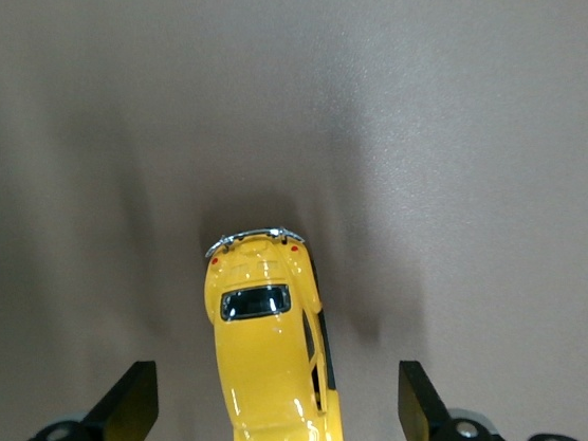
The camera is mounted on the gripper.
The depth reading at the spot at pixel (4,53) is 6.3 inches.
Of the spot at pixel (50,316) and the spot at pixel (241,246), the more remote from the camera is the spot at pixel (50,316).
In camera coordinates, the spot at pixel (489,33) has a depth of 6.0 inches.
